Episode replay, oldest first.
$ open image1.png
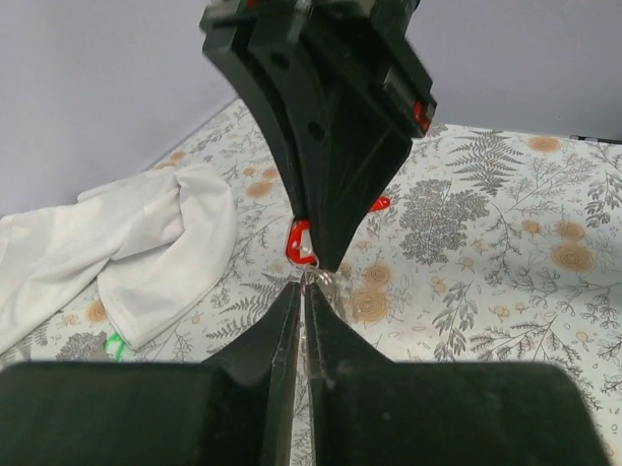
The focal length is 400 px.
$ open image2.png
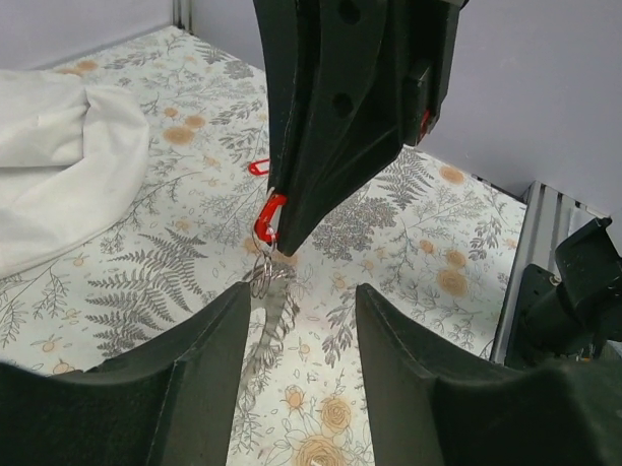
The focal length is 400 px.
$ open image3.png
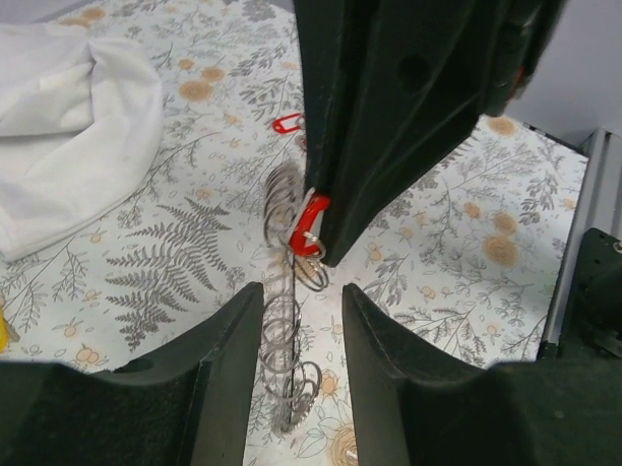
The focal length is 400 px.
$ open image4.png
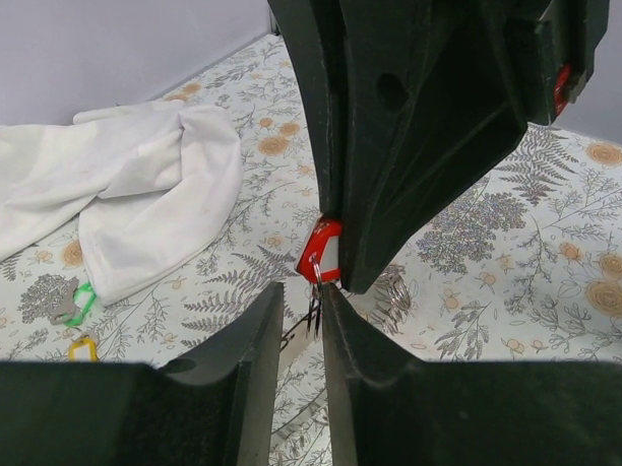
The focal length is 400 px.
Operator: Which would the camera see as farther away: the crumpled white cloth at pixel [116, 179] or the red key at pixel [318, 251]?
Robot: the crumpled white cloth
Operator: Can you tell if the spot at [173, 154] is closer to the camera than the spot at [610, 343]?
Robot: no
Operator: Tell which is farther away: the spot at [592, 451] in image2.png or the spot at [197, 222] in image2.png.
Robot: the spot at [197, 222] in image2.png
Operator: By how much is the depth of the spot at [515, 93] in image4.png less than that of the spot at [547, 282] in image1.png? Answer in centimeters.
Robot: 28.5 cm
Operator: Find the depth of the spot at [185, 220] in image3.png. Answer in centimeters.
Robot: 38.6 cm
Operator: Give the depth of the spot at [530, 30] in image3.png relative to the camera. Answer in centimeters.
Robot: 10.8 cm
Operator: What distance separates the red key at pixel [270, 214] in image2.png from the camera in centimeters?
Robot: 17.2 cm
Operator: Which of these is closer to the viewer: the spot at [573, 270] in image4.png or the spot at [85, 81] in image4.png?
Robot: the spot at [573, 270] in image4.png
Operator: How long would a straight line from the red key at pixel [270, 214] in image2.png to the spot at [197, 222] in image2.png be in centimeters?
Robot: 29.8 cm
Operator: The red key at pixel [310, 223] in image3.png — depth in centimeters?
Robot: 13.1 cm
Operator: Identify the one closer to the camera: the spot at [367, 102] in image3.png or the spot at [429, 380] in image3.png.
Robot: the spot at [429, 380] in image3.png
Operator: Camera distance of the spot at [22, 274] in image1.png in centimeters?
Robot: 51.5 cm
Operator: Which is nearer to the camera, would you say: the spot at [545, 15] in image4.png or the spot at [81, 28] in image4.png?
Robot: the spot at [545, 15] in image4.png
